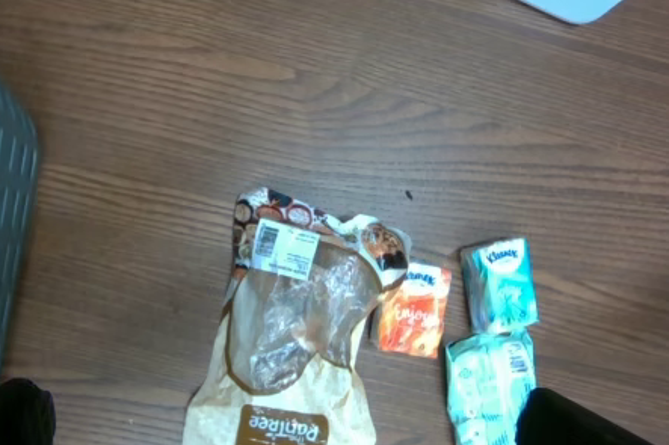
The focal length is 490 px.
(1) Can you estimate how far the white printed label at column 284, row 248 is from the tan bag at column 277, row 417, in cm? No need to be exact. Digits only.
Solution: 13
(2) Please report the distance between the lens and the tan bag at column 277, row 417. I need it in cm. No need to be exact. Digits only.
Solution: 37
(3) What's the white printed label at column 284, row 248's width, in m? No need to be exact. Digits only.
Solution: 0.05
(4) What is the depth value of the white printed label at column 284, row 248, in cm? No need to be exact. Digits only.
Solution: 38
